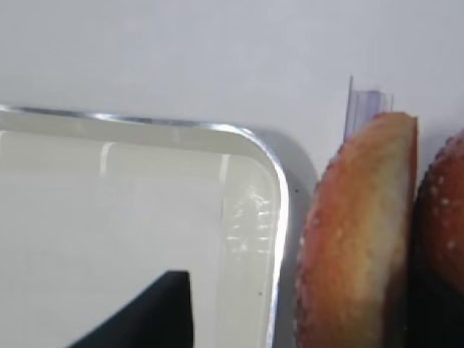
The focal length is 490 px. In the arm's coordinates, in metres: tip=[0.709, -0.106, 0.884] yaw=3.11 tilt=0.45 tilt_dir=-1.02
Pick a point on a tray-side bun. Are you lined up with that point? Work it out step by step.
Tray-side bun: pixel (362, 289)
Spot straight below the gripper: (298, 302)
Gap right in the image ≈ 0.018 m
Gap up in the image ≈ 0.008 m
Image right, in the arm's axes = (cos(yaw), sin(yaw)) = (cos(3.11), sin(3.11)) = (-1.000, 0.032)
Image up, in the arm's axes = (-sin(yaw), cos(yaw)) = (-0.032, -1.000)
Move = gap right × image right + gap up × image up = 0.018 × (-1.000, 0.032) + 0.008 × (-0.032, -1.000) = (-0.018, -0.007) m
New position = tip + move = (0.709, -0.106) + (-0.018, -0.007) = (0.691, -0.113) m
Distance to move = √((-0.018)² + (-0.007)²) = 0.019 m
Lined up (within 0.02 m)? 0.019 < 0.02, so yes
